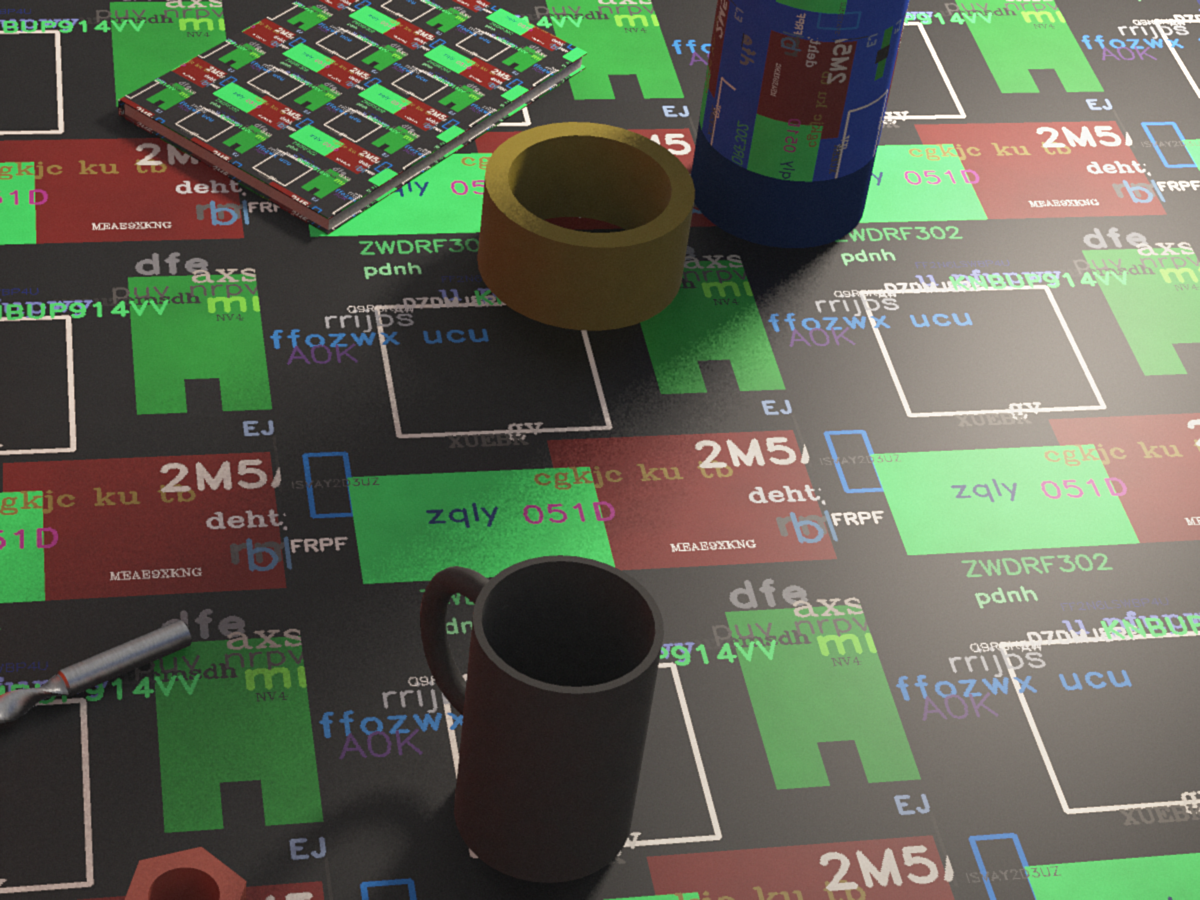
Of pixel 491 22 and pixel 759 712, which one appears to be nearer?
pixel 759 712

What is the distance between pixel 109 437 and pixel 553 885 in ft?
0.971

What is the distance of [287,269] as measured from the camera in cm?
118.5

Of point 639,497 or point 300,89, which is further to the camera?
point 300,89

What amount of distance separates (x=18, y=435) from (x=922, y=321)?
0.420 meters

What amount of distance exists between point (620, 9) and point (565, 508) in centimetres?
39.8

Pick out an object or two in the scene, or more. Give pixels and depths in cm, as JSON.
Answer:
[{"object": "mug", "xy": [538, 736], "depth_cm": 88.2}]

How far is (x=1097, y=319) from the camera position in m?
1.220

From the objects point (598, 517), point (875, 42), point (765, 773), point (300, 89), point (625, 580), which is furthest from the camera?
point (300, 89)

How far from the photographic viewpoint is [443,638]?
95.6cm

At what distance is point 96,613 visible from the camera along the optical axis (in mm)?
1011

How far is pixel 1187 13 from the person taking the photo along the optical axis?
1.440m

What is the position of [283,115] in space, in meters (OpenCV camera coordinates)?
(-0.156, -0.165, 1.259)

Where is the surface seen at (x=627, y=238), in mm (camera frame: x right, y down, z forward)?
(12, -95, 1150)

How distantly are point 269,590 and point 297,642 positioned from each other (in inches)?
1.21

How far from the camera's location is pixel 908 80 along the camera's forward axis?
1359 millimetres

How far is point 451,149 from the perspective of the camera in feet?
4.154

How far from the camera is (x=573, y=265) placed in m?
1.150
